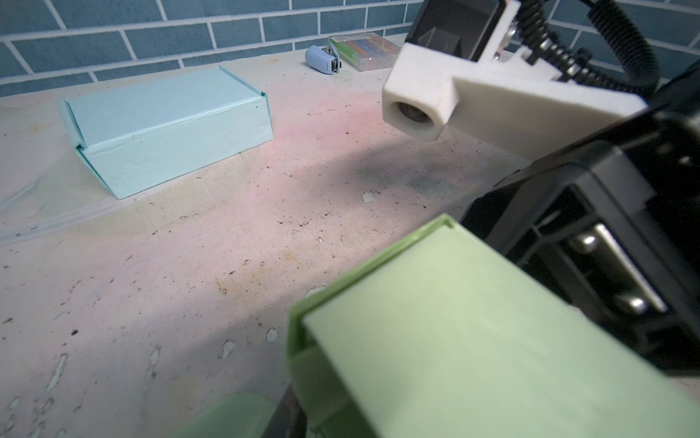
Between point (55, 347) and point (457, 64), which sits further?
point (55, 347)

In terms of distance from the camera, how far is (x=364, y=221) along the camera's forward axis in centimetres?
19.7

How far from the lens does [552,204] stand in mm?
76

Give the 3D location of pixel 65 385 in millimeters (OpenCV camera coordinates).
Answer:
(-137, 67, 122)

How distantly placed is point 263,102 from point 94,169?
0.475ft

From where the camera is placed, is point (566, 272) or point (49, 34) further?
point (49, 34)

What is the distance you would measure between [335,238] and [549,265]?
0.127 metres

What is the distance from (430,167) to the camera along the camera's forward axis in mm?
247

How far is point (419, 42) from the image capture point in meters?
0.103

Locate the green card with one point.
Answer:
[454,341]

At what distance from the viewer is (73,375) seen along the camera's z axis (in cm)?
12.5

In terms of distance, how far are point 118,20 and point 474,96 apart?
0.526 meters

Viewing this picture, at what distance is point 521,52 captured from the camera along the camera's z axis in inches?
4.13

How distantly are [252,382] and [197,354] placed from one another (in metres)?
0.035

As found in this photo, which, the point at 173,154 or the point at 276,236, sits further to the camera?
the point at 173,154

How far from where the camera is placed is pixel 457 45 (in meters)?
0.099

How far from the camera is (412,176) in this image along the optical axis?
23.7cm

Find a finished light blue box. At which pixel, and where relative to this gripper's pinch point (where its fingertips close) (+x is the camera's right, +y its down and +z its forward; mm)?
(170, 125), offset (-139, -139, 108)

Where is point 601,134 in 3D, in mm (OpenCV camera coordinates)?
(87, -33, 82)
